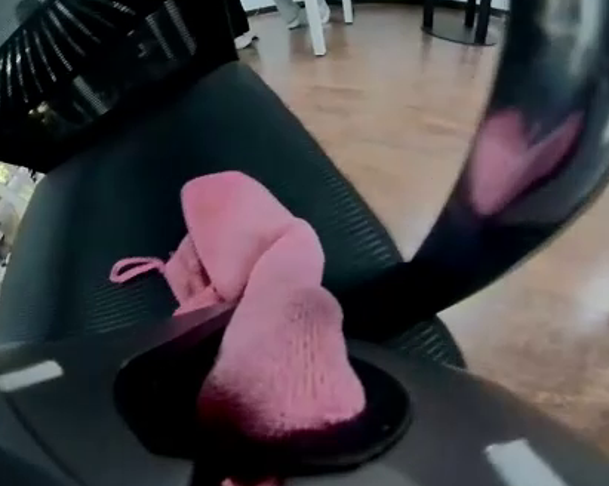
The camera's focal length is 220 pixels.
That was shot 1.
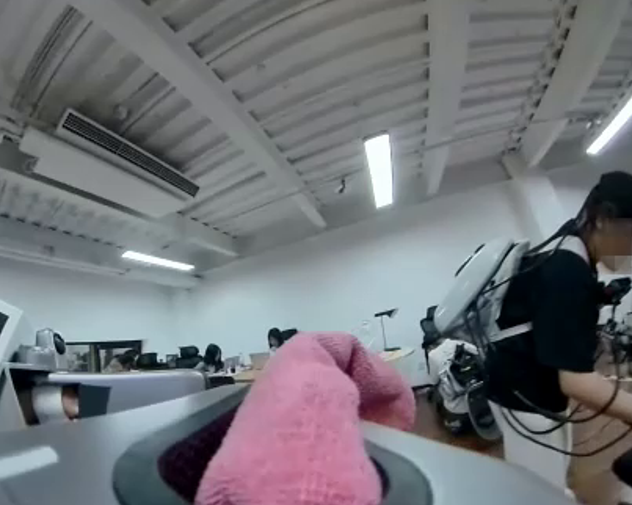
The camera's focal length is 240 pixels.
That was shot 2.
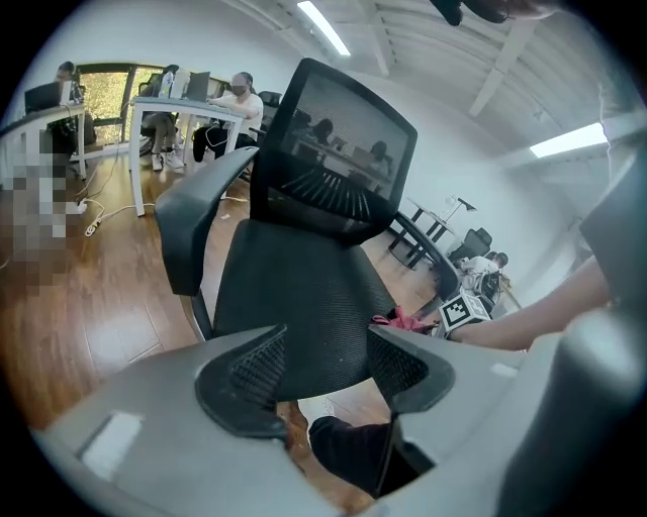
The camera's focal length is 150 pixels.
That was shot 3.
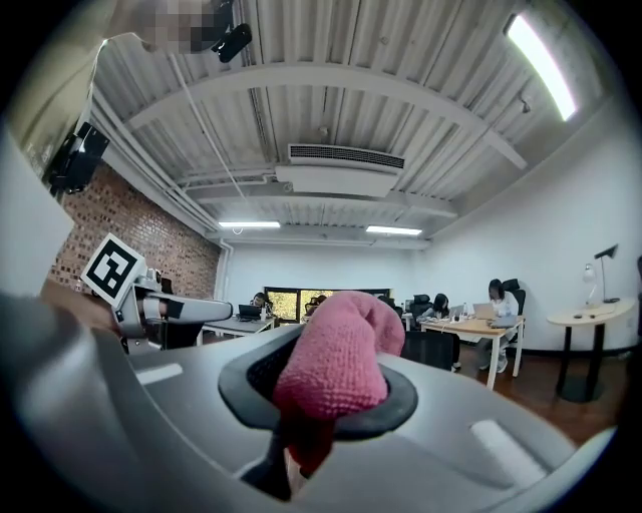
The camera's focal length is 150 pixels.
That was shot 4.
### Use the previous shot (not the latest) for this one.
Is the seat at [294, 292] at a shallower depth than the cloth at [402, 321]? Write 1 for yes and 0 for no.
1

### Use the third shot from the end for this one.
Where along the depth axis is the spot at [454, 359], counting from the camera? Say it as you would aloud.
one thousand six hundred seventy-three millimetres

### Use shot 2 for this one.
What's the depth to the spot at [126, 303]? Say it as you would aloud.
three thousand two hundred ninety-one millimetres

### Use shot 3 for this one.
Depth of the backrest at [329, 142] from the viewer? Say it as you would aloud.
three hundred sixty-seven millimetres

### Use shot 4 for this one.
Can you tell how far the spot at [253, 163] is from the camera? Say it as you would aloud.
one thousand eight hundred fifty-seven millimetres

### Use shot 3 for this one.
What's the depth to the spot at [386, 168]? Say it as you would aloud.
four hundred fifty-three millimetres

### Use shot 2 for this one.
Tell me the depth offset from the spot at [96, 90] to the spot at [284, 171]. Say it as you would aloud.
one thousand two hundred twenty-six millimetres

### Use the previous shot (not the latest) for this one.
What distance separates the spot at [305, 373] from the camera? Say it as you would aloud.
two hundred nine millimetres

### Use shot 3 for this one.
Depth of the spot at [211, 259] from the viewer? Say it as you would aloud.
seven hundred thirty millimetres

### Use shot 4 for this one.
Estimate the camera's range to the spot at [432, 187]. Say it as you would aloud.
two thousand one hundred eighty-seven millimetres

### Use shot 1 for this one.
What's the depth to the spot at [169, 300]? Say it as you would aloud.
one hundred twenty-nine millimetres

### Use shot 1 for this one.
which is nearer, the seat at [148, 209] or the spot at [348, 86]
the seat at [148, 209]

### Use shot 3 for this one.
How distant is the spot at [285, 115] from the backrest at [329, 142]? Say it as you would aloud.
one hundred thirty-five millimetres

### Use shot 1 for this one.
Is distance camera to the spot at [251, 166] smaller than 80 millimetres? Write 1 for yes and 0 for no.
0

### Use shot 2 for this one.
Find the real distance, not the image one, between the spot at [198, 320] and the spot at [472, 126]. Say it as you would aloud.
five thousand two hundred ten millimetres

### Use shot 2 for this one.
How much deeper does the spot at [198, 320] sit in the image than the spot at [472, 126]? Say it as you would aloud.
one thousand six hundred five millimetres

